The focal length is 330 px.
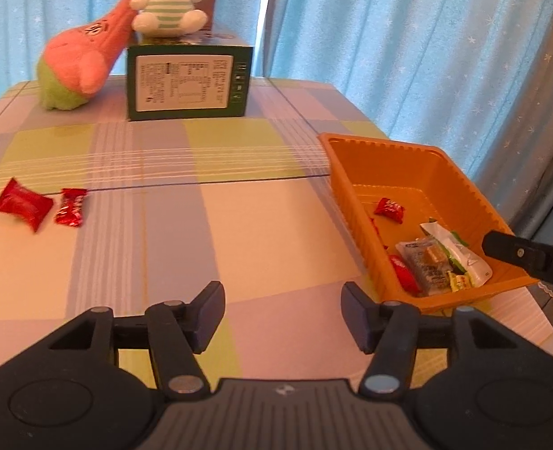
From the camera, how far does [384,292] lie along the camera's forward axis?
29.2 cm

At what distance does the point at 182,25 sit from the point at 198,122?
16.3cm

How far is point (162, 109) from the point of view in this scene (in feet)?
1.64

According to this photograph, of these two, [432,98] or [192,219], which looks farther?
[432,98]

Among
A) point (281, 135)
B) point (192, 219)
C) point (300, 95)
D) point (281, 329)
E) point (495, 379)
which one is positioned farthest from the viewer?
point (300, 95)

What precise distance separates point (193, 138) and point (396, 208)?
0.31m

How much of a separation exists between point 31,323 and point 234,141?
0.38 m

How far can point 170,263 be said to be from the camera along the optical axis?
1.035 ft

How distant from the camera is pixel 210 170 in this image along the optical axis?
435 millimetres

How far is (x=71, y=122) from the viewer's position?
0.46 meters

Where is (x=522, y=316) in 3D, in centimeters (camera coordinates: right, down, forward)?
(30.9, 12.1, 33.0)

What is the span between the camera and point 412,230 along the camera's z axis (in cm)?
42.0

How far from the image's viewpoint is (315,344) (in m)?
0.28

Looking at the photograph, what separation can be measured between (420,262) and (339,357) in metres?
0.14

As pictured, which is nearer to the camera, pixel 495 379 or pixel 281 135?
pixel 495 379

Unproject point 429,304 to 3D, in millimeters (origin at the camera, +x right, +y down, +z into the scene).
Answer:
(124, 66, 247)

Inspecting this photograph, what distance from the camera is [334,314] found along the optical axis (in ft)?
1.01
